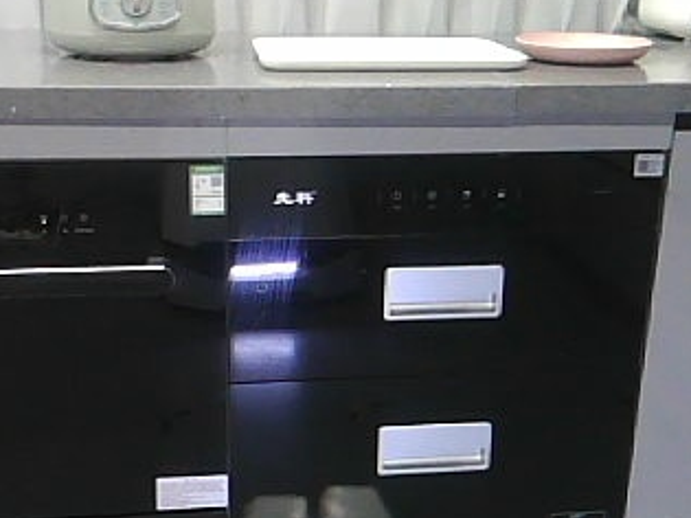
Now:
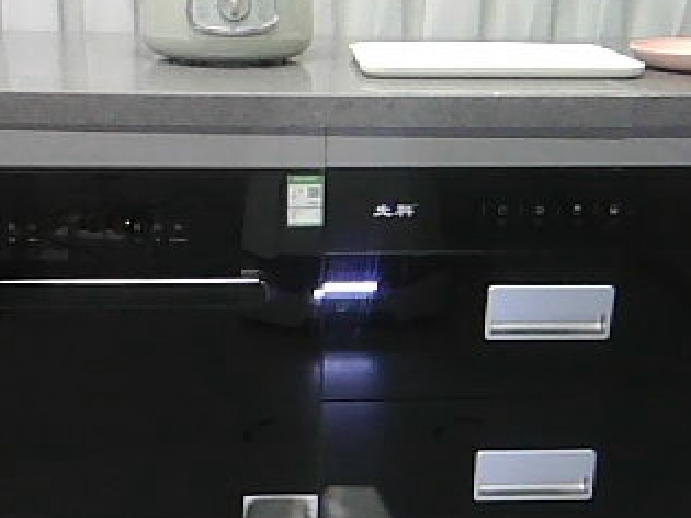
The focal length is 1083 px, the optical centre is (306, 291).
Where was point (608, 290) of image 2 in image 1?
[498, 270]
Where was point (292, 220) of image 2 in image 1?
[196, 209]
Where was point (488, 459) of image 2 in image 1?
[390, 435]
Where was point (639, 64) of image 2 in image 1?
[523, 57]
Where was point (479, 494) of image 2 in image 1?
[383, 469]
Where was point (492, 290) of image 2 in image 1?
[390, 273]
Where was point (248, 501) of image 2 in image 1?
[165, 484]
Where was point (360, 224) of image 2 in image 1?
[263, 212]
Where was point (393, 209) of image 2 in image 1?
[293, 197]
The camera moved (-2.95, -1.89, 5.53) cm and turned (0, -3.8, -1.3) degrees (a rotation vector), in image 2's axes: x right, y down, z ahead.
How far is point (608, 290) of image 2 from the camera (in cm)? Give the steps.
Same point in image 1: (498, 270)
Lens distortion: small
Corrected for the turn = (498, 270) rotated by (0, 3.8, 1.3) degrees = (574, 275)
Parallax in x = 574 - 608 = -34 px
Pixels from centre = 574 - 306 = 268 px
Depth = (focal length * move right - pixels from centre * move ahead) / parallax = (1083 * (-2.95) - 268 * 5.53) / (-34) = (-3194.85 - 1482.04) / (-34) = -4676.89 / (-34) = 137.6 cm
